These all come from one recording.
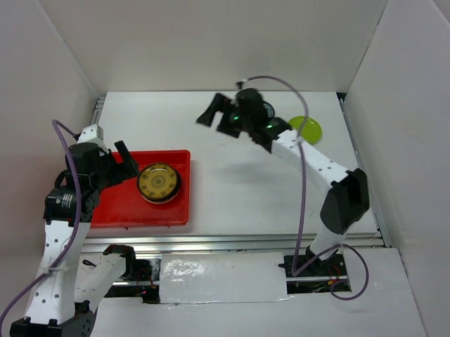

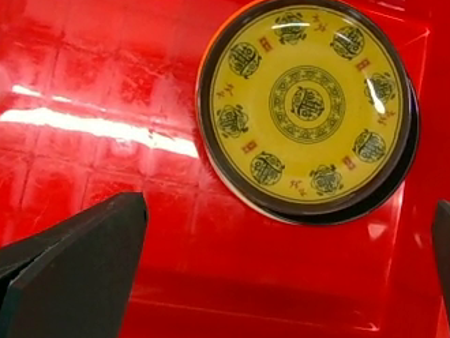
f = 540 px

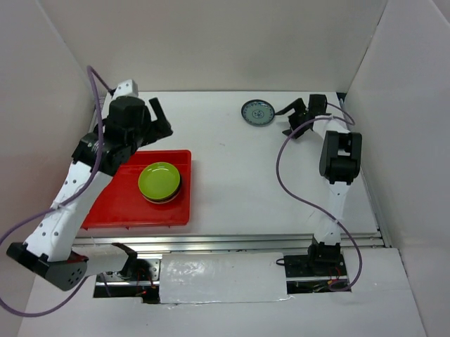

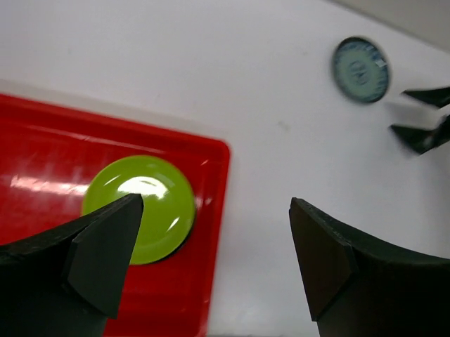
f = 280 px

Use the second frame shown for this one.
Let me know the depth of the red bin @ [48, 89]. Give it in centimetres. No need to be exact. The z-distance from the camera to the red bin @ [48, 89] is 39 cm.
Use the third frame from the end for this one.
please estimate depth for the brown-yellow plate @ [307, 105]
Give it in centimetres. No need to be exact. In camera coordinates, the brown-yellow plate @ [307, 105] has a depth of 37 cm.
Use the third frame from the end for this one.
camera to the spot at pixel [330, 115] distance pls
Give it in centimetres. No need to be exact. The range from the camera to the spot at pixel [330, 115] is 37 cm.
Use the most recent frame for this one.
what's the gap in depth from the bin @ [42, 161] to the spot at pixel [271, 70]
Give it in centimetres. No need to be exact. Measured from the camera, the spot at pixel [271, 70] sits behind the bin @ [42, 161] by 14 cm.
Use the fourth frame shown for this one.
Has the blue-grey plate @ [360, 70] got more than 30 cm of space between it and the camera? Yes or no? yes
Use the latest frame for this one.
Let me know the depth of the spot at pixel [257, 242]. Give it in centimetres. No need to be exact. The distance from the camera to the spot at pixel [257, 242] comes out to 49 cm.
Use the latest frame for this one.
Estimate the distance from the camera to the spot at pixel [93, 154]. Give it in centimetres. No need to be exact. The range from the camera to the spot at pixel [93, 154] is 43 cm.
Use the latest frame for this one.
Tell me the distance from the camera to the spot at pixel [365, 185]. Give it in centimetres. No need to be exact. The photo places the spot at pixel [365, 185] at a depth of 58 cm.
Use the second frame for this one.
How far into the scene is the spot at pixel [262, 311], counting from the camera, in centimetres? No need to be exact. The spot at pixel [262, 311] appears at a camera distance of 40 cm.
